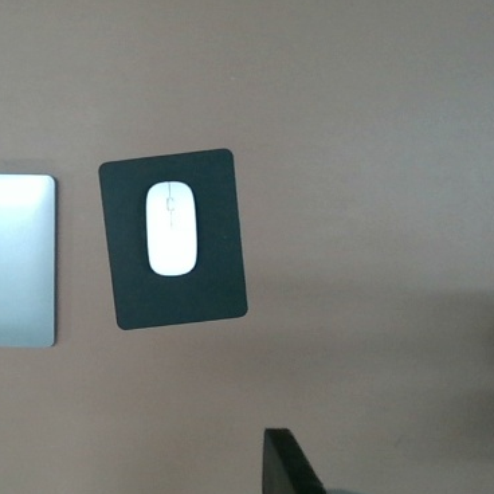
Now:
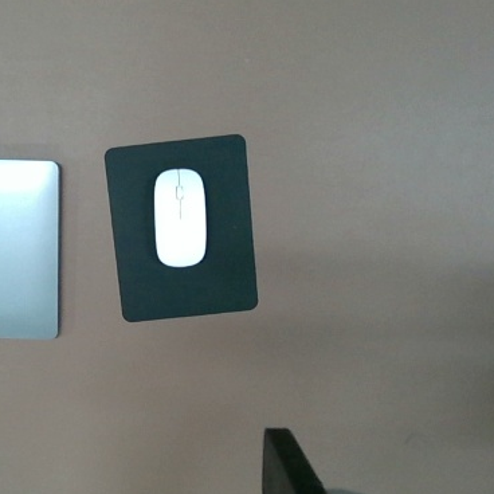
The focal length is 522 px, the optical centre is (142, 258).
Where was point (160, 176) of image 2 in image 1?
[152, 189]
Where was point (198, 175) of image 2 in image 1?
[188, 187]
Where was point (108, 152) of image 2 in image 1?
[102, 166]
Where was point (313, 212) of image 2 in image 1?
[299, 222]
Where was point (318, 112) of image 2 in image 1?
[302, 126]
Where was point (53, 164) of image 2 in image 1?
[49, 178]
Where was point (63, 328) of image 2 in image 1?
[60, 336]
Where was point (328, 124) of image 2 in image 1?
[312, 138]
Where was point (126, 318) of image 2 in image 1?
[121, 326]
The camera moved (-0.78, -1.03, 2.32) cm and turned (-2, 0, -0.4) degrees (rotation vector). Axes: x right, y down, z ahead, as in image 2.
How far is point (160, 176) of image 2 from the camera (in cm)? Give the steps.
In image 1: (152, 189)
Lens distortion: small
With the camera's turn undone = (152, 189) rotated by (2, 0, 0.4) degrees = (153, 170)
Shift in x = 153 - 160 = -7 px, too small to triangulate
Estimated depth ≈ 59.3 cm
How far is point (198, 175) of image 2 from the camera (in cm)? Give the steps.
In image 1: (188, 187)
Lens distortion: small
With the camera's turn undone = (188, 187) rotated by (2, 0, 0.4) degrees = (189, 169)
Shift in x = 189 - 198 = -9 px, too small to triangulate
Estimated depth ≈ 60.2 cm
